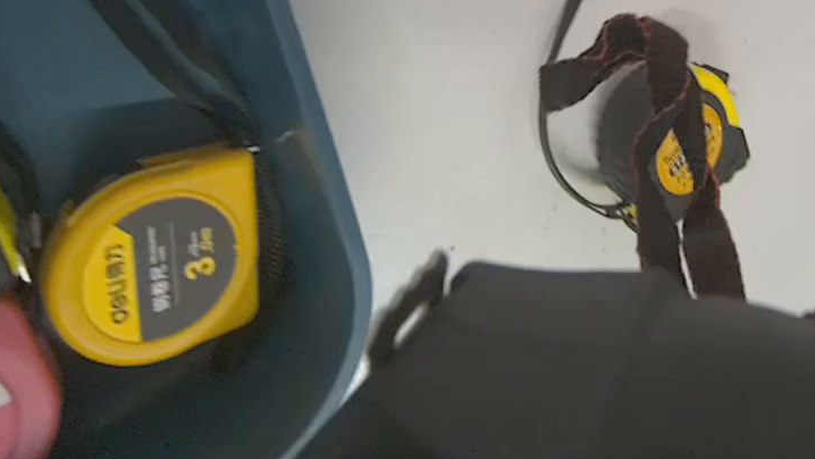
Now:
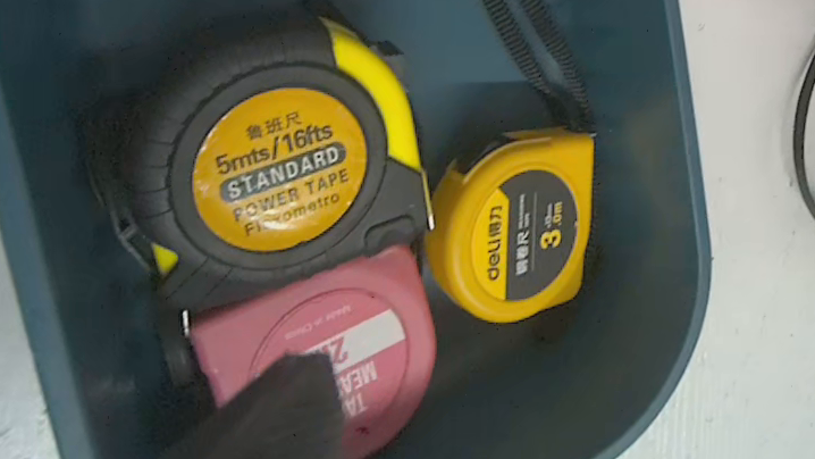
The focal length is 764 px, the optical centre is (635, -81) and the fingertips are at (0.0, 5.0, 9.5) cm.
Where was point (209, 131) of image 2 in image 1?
out of view
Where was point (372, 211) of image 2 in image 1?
out of view
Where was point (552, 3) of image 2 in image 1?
[199, 11]
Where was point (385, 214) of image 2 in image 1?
out of view
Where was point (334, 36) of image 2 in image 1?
out of view
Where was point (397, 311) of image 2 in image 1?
out of view
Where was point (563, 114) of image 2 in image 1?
[230, 126]
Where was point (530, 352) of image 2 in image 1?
[204, 384]
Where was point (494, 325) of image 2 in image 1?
[134, 368]
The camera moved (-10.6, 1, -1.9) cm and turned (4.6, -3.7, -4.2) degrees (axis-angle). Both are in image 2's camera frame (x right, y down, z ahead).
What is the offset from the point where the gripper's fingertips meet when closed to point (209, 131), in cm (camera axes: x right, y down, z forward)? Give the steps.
In image 1: out of view, so can't triangulate
Depth: about 19.4 cm
Right of the camera: about -10.9 cm
Down from the camera: about 5.1 cm
Offset = (right, down, depth) - fingertips = (-10.9, 5.1, 19.4) - (0.0, 5.0, 9.5) = (-10.9, 0.1, 9.9) cm
Would the fingertips close on that exact spot? no
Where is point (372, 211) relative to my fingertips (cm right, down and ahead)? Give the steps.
In image 1: out of view, so can't triangulate
Depth: about 21.9 cm
Right of the camera: about -7.6 cm
Down from the camera: about 7.9 cm
Offset = (right, down, depth) - fingertips = (-7.6, 7.9, 21.9) - (0.0, 5.0, 9.5) = (-7.6, 2.9, 12.4) cm
Would the fingertips close on that exact spot? no
